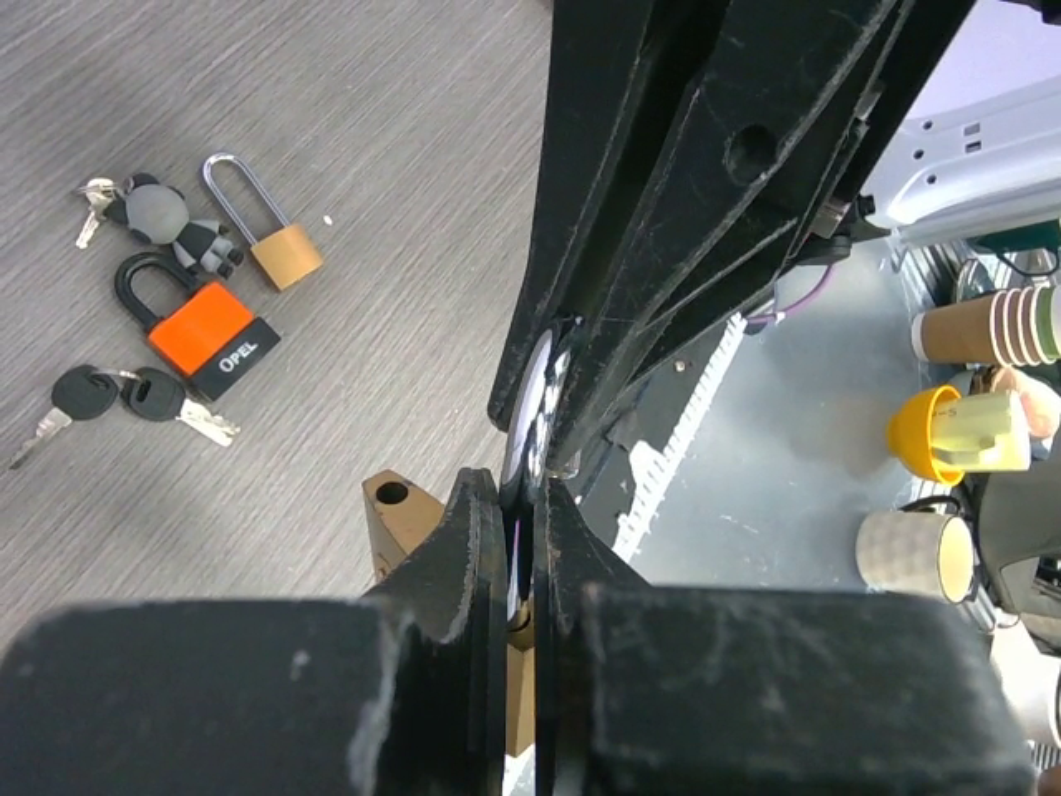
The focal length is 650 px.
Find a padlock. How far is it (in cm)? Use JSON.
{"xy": [289, 256], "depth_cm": 33.8}
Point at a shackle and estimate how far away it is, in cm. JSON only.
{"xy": [216, 158], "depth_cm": 32.8}
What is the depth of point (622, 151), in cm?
11.8
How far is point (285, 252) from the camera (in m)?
0.337
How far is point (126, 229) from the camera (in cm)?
30.5
